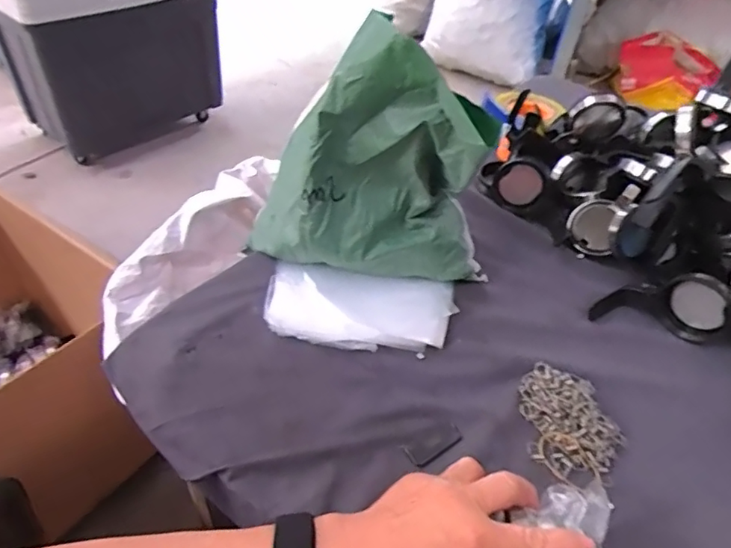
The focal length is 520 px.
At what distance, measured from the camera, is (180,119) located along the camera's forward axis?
1643mm

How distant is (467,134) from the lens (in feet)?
1.38

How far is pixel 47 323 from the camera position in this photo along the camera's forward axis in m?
1.06

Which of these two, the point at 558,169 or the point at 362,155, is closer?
the point at 362,155

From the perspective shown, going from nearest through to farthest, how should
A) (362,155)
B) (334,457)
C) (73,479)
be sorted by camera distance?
(334,457) < (362,155) < (73,479)

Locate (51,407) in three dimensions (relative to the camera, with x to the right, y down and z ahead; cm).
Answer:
(-37.6, 16.0, 61.1)

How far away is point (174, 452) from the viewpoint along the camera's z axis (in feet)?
1.44

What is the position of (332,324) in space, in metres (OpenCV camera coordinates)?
(-0.034, 0.051, 0.527)

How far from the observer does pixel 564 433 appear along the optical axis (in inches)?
18.10

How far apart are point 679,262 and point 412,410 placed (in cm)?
38.6

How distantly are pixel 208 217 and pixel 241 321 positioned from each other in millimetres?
247

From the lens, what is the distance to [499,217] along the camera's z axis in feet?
2.23

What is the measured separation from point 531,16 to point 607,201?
168.0cm

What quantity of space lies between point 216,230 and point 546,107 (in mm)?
553

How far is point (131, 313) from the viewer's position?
2.118 ft

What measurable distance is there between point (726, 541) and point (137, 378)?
0.51 m

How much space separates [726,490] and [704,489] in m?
0.02

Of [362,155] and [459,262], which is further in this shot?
[459,262]

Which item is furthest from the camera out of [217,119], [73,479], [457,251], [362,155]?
[217,119]

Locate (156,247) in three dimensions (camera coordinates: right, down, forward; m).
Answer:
(-0.272, -0.035, 0.663)

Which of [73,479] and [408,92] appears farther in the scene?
[73,479]

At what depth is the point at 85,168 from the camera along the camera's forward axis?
4.742ft

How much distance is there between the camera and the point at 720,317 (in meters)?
0.55
